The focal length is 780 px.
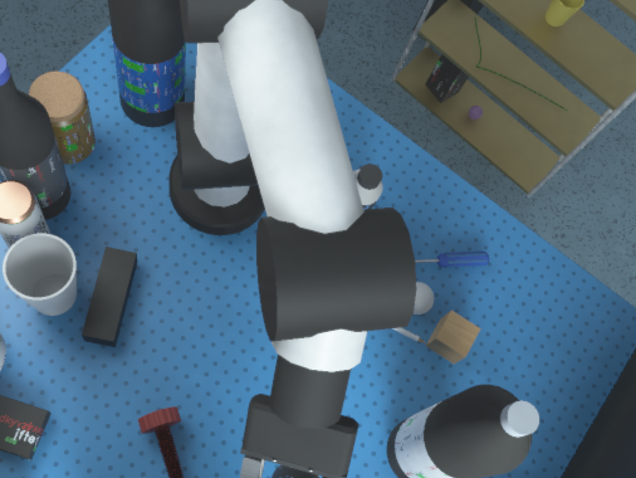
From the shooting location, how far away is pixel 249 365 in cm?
98.0

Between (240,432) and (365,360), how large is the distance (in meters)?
0.185

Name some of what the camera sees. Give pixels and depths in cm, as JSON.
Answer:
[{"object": "bottle", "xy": [147, 33], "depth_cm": 87.4}]

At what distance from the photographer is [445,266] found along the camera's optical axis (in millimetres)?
1062

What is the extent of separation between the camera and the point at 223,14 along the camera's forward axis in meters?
0.616

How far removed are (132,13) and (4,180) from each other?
244 mm

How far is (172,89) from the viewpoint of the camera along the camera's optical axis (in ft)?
3.298

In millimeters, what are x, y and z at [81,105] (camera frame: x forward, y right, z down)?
(931, -282, -159)

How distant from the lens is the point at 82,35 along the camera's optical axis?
214.1 cm

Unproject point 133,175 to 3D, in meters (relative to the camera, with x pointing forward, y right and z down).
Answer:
(1.044, -0.246, -0.085)

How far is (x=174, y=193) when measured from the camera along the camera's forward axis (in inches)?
39.69

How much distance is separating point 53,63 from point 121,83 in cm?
121.5

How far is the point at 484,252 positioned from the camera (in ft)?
3.529

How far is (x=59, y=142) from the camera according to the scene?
971mm
